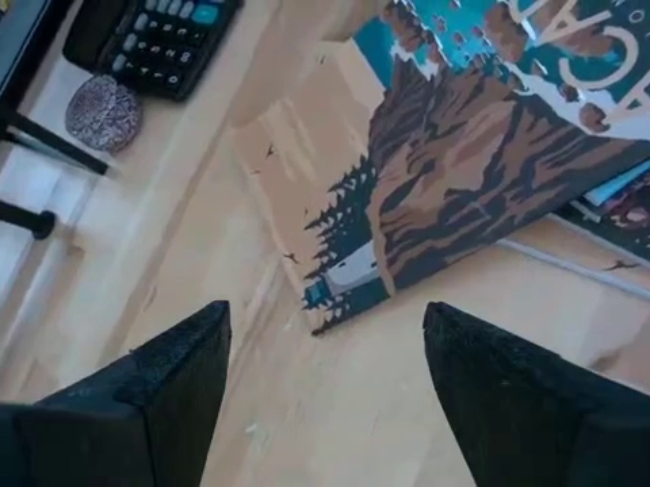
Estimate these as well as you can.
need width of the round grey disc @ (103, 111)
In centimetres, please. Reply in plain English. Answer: In reality, the round grey disc @ (103, 111) is 6.4 centimetres wide.
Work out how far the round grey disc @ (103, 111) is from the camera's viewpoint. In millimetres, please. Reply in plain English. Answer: The round grey disc @ (103, 111) appears at a camera distance of 365 millimetres.
